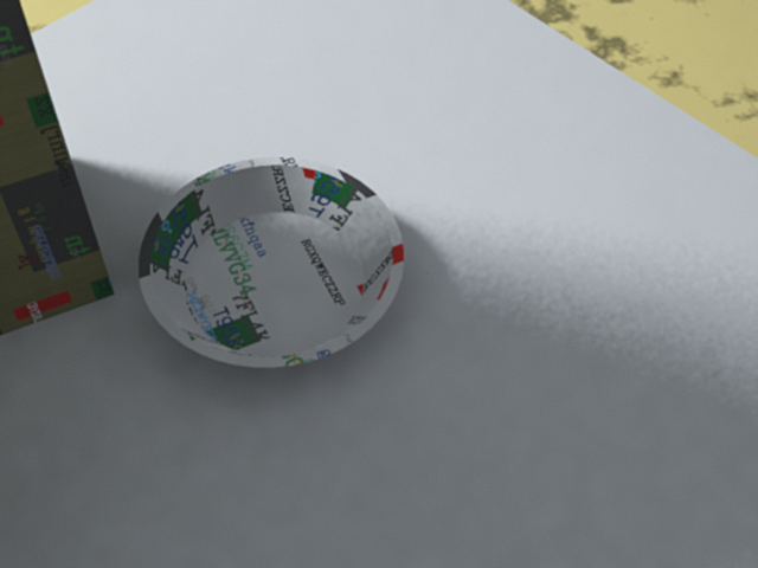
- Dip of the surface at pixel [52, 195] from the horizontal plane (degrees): 90
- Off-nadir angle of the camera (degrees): 36
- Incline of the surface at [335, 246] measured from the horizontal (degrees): 0
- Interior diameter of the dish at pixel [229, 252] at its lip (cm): 8
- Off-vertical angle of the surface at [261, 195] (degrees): 33
